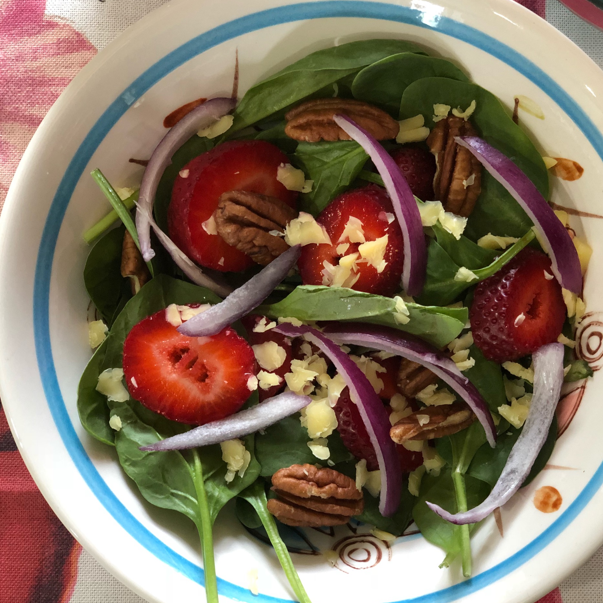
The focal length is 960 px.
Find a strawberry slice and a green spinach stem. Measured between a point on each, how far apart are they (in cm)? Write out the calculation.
Strawberry slice: pixel (209, 191), depth ~ 27.4 cm
Green spinach stem: pixel (119, 208), depth ~ 26.9 cm
Gap across the image ~ 2.5 cm
Depth gap = 27.4 - 26.9 = 0.5 cm
Straight-line distance = sqrt(gap across the image**2 + depth gap**2) = sqrt(2.5**2 + 0.5**2) = 2.5 cm
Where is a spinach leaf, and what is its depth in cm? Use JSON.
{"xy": [368, 311], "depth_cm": 26.4}
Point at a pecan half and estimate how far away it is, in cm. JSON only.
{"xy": [328, 129], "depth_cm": 27.2}
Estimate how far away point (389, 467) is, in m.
0.271
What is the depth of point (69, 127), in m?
0.259
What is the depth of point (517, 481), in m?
0.261
